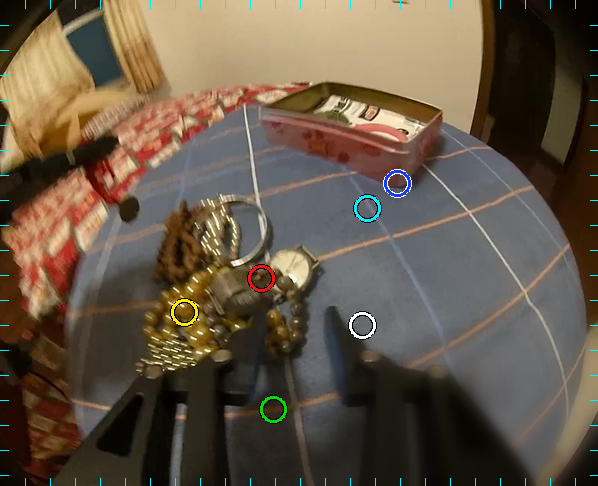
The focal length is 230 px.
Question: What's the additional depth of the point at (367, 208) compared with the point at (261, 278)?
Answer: 4.6 cm

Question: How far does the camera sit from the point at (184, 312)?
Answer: 13.6 cm

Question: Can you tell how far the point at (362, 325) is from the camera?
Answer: 12.6 cm

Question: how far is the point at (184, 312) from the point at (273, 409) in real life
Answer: 8.3 cm

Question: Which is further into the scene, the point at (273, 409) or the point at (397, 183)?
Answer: the point at (397, 183)

